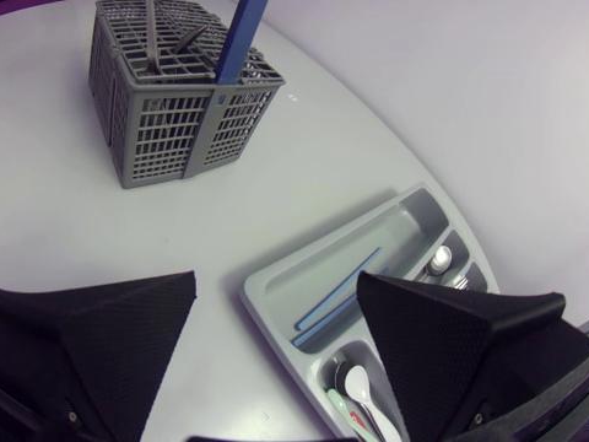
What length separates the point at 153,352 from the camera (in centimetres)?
6.6

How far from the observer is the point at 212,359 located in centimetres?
19.4

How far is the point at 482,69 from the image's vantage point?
1.498 feet

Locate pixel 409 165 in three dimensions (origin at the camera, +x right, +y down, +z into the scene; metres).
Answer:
(0.259, -0.122, 0.581)

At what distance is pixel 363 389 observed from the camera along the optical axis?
0.22m

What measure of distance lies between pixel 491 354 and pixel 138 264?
0.770 feet

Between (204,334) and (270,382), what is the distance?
69 millimetres

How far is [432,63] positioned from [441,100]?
0.09m

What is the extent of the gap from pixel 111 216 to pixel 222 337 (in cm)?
14.4

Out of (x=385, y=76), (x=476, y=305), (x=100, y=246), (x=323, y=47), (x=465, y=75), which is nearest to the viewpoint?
(x=476, y=305)

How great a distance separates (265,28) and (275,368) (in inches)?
33.24

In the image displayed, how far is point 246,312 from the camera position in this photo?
0.759 ft

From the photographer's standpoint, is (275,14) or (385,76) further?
(275,14)

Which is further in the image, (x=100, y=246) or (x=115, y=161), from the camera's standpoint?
(x=115, y=161)

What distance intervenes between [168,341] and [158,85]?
17.4 centimetres

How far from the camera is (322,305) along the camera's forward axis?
266mm

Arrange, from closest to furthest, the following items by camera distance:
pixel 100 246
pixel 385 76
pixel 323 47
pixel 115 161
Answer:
pixel 100 246 < pixel 115 161 < pixel 385 76 < pixel 323 47

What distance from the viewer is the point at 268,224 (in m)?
0.30

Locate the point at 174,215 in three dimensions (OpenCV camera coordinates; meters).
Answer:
(-0.112, -0.004, 0.246)

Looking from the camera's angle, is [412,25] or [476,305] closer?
[476,305]

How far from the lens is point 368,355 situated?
225 mm

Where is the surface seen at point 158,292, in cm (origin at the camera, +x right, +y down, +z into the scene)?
(-3.9, 2.1, 7.3)

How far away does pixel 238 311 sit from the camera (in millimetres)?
229
